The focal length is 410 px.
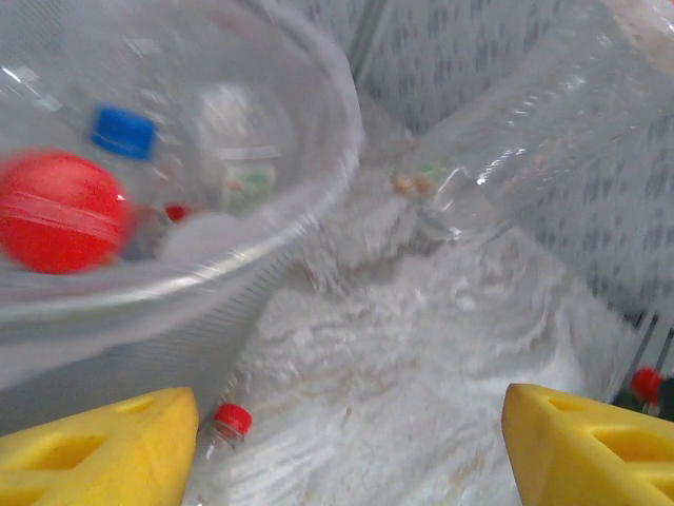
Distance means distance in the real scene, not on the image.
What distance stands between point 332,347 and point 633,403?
1.315 ft

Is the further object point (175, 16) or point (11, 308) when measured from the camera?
point (175, 16)

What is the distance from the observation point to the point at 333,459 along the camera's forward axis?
0.37 metres

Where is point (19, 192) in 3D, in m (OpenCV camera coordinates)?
(-0.073, -0.014, 0.092)

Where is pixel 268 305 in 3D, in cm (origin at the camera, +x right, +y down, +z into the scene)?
(-8.0, 5.5, 44.6)

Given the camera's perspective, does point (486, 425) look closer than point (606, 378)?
Yes

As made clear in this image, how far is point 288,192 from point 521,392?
109 mm

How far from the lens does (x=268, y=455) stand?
35.2cm

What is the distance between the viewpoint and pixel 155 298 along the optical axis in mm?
110

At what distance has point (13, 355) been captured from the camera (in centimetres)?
9.7

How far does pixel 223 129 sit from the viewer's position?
22.8 centimetres

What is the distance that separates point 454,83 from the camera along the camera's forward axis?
0.77m

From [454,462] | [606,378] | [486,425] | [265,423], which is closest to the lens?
[265,423]

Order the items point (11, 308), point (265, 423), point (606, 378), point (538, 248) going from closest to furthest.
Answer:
1. point (11, 308)
2. point (265, 423)
3. point (606, 378)
4. point (538, 248)

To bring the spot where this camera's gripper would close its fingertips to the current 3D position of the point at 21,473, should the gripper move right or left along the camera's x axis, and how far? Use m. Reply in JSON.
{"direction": "left", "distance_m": 0.048}

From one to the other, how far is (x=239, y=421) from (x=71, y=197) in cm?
26.3

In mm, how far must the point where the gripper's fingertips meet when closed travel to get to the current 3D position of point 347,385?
339

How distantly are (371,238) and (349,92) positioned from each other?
1.167 ft

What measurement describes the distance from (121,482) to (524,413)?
2.90 inches

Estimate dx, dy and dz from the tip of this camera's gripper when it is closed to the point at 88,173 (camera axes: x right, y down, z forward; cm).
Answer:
(-6.6, -5.5, 1.1)

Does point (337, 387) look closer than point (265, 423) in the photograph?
No

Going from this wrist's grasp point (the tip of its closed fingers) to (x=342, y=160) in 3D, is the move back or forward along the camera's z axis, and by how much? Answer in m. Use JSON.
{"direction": "forward", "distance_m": 0.088}

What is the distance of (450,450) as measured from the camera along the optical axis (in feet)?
1.34

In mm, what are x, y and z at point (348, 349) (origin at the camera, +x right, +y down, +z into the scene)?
(6, 103, 444)

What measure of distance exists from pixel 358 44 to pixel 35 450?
0.92 meters

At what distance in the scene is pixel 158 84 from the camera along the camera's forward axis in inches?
10.21

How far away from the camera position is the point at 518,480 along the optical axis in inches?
3.40
